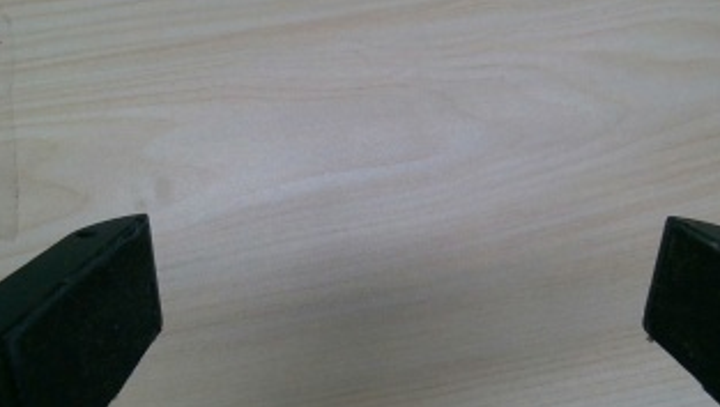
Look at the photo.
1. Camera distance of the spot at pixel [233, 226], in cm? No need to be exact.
16 cm
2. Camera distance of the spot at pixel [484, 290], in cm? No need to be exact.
16 cm
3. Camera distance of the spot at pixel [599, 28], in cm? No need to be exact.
19 cm
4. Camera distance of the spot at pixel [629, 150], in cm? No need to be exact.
17 cm
